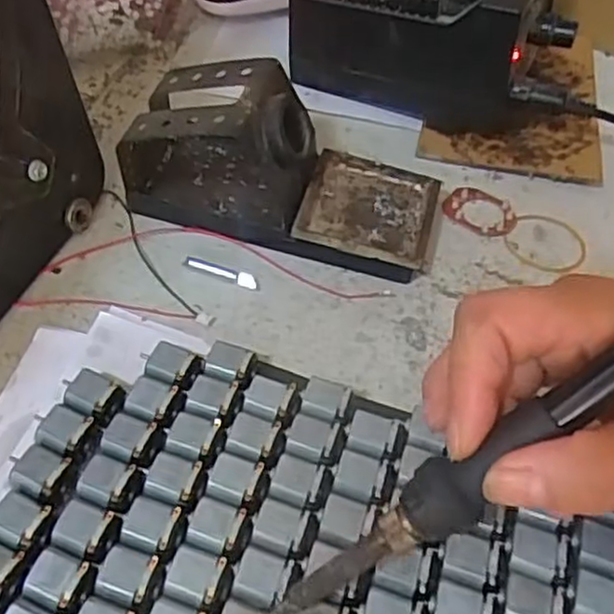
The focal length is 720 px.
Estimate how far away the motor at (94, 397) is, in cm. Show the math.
Opposite edges: (69, 383), (120, 408)
True span ≈ 2.5 cm
Span in pixels = √((120 - 69)² + (408 - 383)²) = 57 px
Depth = focal length · true span / span in pixels = 720 · 2.5 / 57 = 31.6 cm
